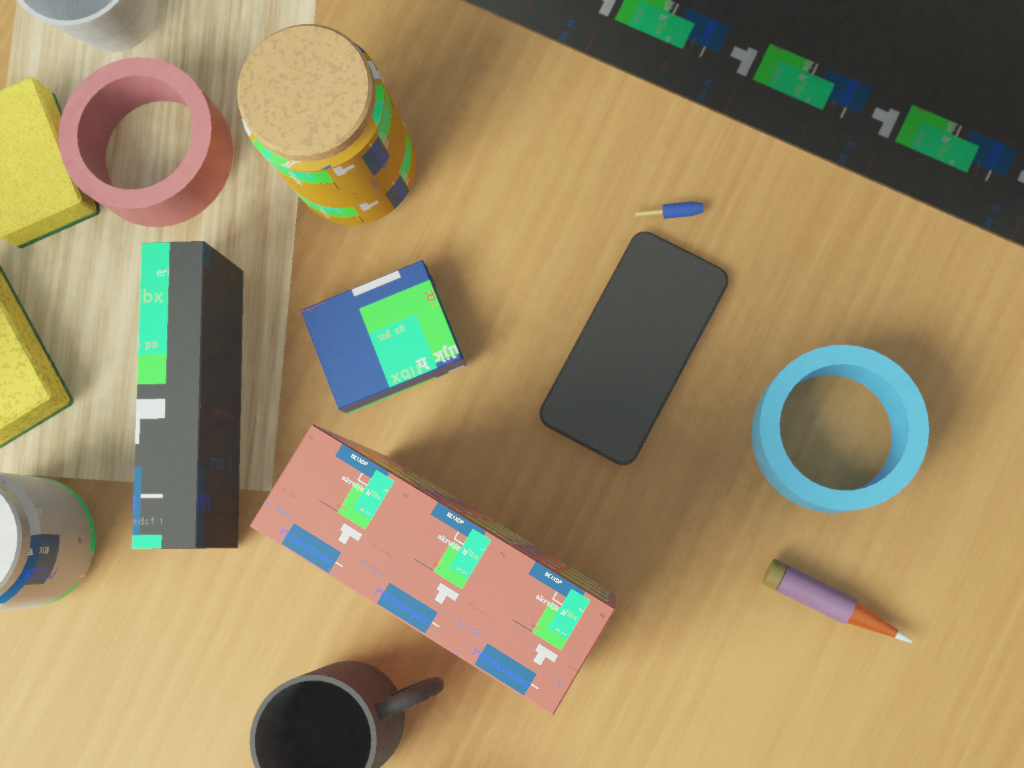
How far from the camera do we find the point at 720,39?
1568 millimetres

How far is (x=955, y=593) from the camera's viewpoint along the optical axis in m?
0.80

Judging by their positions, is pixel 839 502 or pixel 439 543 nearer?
pixel 439 543

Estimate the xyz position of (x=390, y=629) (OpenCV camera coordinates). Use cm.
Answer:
(-7.7, 15.7, 82.7)

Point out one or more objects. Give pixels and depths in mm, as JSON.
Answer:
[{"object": "mug", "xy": [335, 718], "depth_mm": 818}, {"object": "box", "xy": [383, 337], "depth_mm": 821}]

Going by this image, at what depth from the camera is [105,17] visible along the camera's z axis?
0.82 m

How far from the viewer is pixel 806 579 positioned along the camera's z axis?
2.608ft

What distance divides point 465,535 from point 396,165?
0.916 feet

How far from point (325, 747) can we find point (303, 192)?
0.35m

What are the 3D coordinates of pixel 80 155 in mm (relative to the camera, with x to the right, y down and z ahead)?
(-277, -147, 833)

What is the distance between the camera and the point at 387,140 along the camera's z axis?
0.77 m

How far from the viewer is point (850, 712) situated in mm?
798

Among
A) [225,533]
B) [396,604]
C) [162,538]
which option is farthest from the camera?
[225,533]

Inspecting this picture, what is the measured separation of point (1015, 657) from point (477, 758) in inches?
13.29

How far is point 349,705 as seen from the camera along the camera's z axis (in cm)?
81.8

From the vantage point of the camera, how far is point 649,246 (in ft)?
2.75

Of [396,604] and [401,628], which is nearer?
[396,604]

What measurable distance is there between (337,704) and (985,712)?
15.77 inches
